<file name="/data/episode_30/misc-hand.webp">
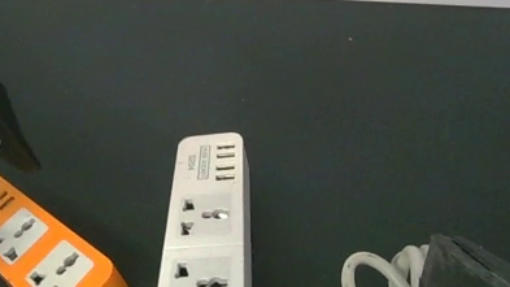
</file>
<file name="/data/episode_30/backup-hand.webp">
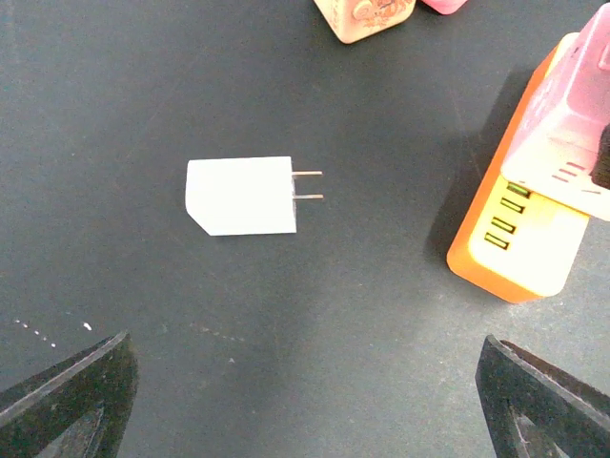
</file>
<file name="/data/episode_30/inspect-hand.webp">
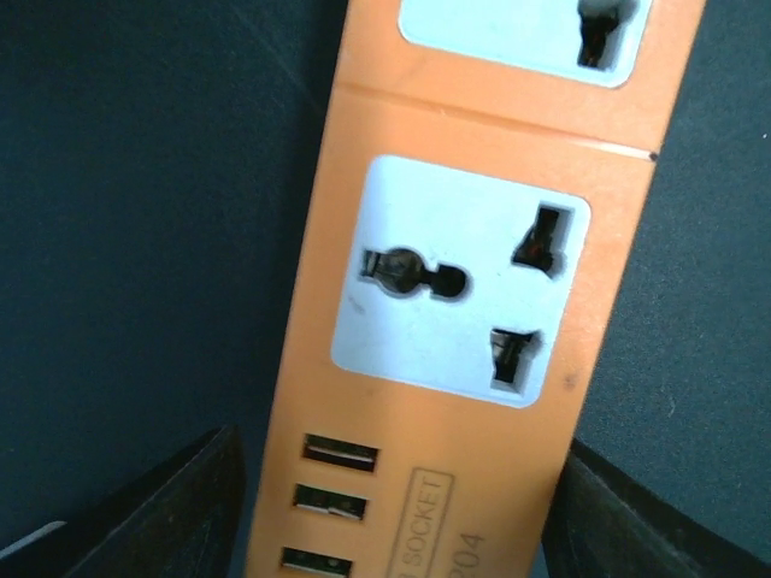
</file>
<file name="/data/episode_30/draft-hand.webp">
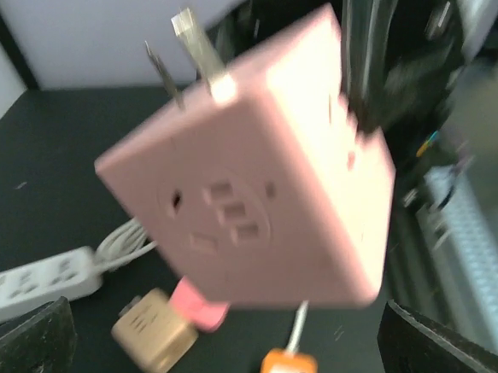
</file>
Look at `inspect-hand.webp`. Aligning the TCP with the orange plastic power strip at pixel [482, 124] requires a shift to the right.
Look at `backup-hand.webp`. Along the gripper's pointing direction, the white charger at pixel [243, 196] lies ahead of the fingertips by 0.10 m.
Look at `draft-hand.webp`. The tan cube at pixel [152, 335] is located 0.26 m from the end effector's fingertips.
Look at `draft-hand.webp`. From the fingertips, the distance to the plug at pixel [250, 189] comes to 0.04 m.
